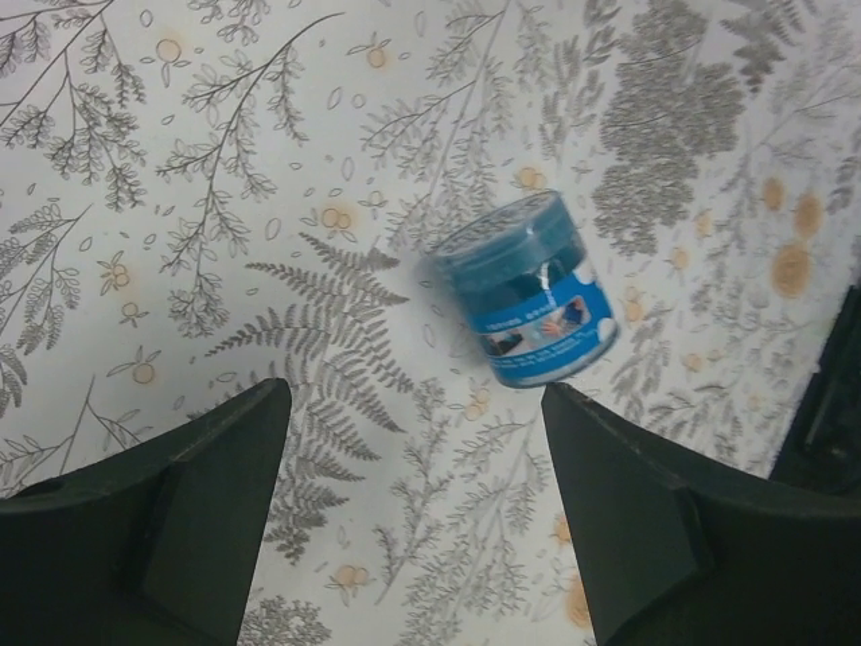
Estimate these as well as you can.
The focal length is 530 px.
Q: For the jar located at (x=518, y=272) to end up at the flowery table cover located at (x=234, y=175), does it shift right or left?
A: left
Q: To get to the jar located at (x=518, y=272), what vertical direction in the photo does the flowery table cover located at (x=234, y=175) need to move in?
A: down
